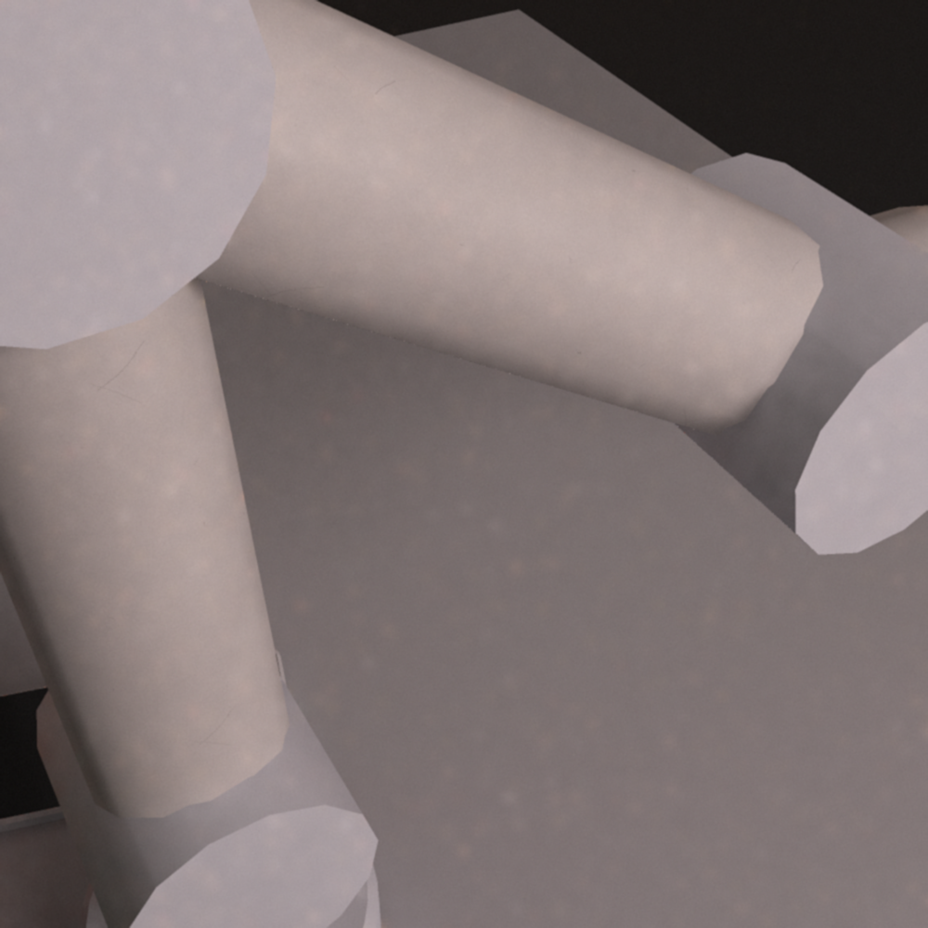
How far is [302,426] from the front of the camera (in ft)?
2.472

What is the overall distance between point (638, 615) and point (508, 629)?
68 mm

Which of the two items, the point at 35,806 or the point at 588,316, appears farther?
the point at 35,806

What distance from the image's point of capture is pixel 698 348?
1.073 ft

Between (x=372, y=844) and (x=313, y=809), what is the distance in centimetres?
4.0

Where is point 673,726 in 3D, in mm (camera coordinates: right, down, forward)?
(99, 124, 590)

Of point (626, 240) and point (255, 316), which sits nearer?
point (626, 240)

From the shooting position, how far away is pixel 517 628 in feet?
2.082

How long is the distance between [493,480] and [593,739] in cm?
18.5

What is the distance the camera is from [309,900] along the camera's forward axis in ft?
1.382

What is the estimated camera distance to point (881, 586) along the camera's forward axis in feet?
2.153

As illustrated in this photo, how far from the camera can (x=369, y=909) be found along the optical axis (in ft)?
1.588

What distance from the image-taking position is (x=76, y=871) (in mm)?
533

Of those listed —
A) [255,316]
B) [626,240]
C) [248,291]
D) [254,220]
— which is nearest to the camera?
[254,220]

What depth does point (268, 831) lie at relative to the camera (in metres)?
0.385

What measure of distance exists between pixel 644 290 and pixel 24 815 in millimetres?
386

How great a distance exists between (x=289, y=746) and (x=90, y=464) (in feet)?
0.508

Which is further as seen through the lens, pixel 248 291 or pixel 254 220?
pixel 248 291

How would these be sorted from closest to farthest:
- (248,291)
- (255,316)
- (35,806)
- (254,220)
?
1. (254,220)
2. (248,291)
3. (35,806)
4. (255,316)

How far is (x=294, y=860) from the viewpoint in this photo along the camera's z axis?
402mm

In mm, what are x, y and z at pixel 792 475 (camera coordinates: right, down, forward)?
(90, 3, 344)

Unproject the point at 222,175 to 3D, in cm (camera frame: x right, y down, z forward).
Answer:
(-4.7, -5.6, 24.3)

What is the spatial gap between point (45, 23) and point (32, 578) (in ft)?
0.499
